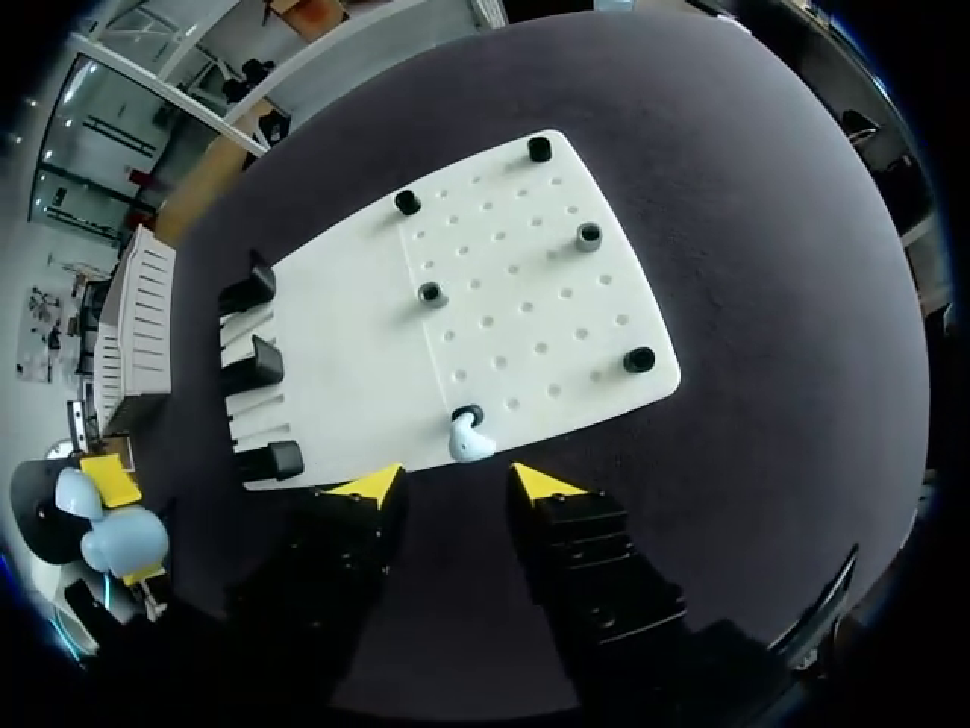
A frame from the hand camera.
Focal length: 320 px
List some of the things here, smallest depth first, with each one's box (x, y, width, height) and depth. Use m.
- light blue plastic piece: [449, 413, 47, 50]; 0.115 m
- black cylindrical peg: [623, 347, 32, 26]; 0.124 m
- black cylindrical peg: [527, 136, 25, 26]; 0.146 m
- white perforated board: [221, 130, 460, 360]; 0.150 m
- black cylindrical peg: [394, 190, 27, 25]; 0.163 m

